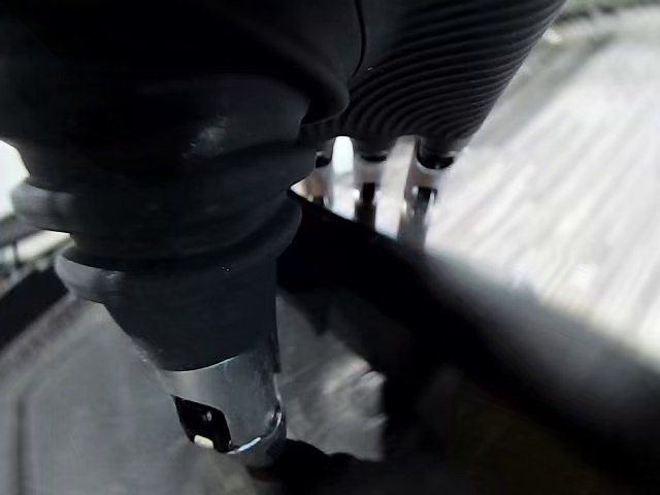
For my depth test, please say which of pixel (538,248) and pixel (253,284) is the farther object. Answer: Pixel (538,248)
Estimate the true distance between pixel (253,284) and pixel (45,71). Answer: 12.5 centimeters
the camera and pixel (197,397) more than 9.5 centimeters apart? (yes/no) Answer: Yes
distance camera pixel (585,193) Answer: 79.5 centimeters
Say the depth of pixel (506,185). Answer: 85.5 centimeters
